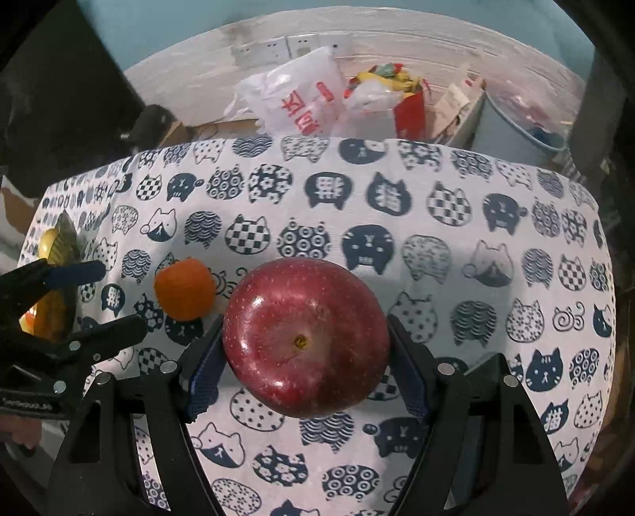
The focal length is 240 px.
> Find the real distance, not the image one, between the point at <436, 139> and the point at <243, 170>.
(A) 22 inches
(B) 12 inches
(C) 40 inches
(A) 22 inches
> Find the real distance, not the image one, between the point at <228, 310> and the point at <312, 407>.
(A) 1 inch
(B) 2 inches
(B) 2 inches
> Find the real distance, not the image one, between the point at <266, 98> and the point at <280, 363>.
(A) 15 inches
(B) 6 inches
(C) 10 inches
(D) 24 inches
(D) 24 inches
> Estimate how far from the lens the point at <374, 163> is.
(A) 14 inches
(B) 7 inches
(B) 7 inches
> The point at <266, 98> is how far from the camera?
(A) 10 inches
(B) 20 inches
(B) 20 inches
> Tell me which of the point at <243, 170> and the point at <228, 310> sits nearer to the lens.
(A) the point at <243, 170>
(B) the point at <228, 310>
(B) the point at <228, 310>
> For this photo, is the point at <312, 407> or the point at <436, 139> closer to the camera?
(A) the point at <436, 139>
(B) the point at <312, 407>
(B) the point at <312, 407>
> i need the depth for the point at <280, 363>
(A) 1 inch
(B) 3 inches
(B) 3 inches
